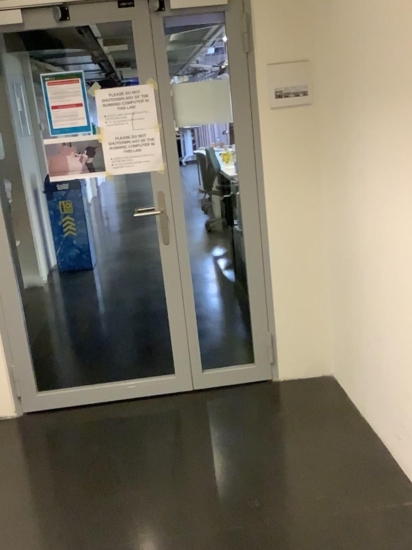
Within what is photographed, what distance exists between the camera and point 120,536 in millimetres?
2661

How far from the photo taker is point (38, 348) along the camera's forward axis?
3.90m

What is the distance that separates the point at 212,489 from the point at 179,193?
156cm

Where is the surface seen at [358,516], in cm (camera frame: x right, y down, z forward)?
(58, 92, 263)

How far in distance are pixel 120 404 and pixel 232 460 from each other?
3.17ft

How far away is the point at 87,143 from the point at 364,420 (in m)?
1.97

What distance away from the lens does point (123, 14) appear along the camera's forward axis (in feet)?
11.5

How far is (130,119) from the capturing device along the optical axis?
363 cm

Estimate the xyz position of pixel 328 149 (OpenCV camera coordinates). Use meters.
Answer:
(0.61, -0.62, 3.55)

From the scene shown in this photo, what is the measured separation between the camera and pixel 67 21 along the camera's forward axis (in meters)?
3.47

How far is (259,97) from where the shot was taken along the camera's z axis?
365 cm

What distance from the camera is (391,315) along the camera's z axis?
2.84m

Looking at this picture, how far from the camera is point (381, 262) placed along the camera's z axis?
2.90 metres

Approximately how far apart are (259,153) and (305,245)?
21.9 inches

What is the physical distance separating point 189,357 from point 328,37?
1816 mm

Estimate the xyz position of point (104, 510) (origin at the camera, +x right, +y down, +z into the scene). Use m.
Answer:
(-0.42, 0.97, 2.86)

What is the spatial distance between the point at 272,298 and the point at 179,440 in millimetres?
966

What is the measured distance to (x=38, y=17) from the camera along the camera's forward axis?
3.45 m
